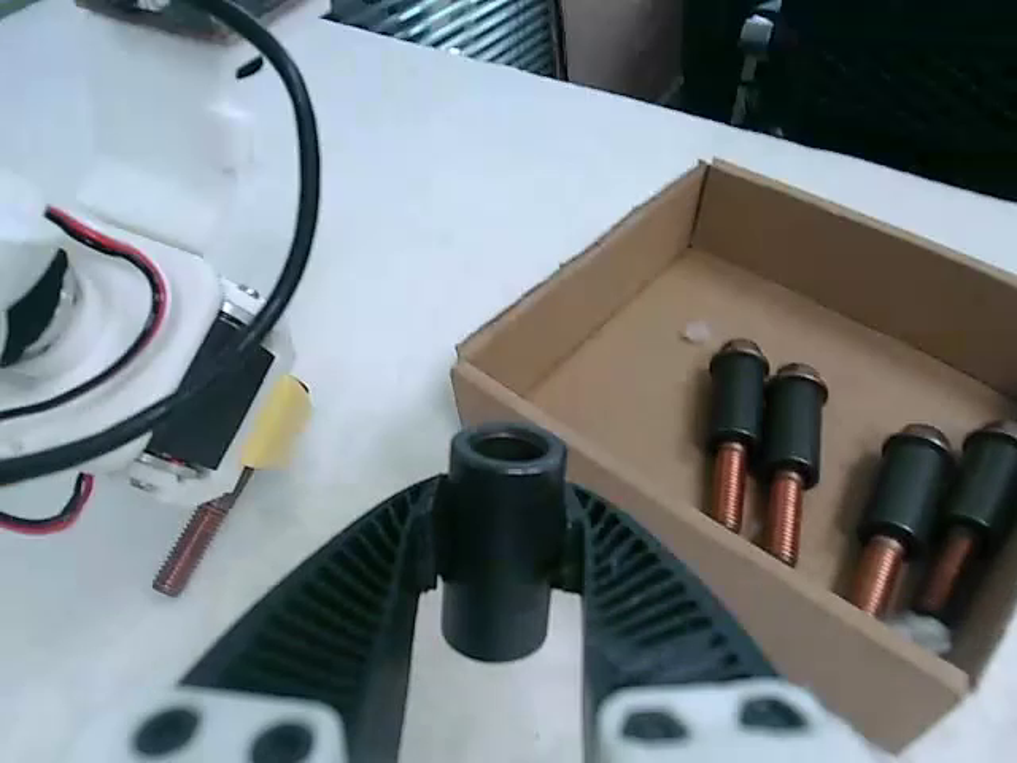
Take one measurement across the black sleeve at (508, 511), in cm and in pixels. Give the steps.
Actual size ≈ 4.1 cm
Edge pixels: (506, 423), (513, 659)
Apparent size = √((513 − 506)² + (659 − 423)²) = 236 px
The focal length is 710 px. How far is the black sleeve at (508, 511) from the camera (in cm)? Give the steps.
Depth = focal length × actual size ÷ apparent size = 710 × 4.1 ÷ 236 = 12.3 cm
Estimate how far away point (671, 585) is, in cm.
10.1
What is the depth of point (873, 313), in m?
0.296
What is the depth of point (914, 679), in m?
0.166
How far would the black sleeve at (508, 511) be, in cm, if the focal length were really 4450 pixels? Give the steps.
Depth = focal length × actual size ÷ apparent size = 4450 × 4.1 ÷ 236 = 77.3 cm
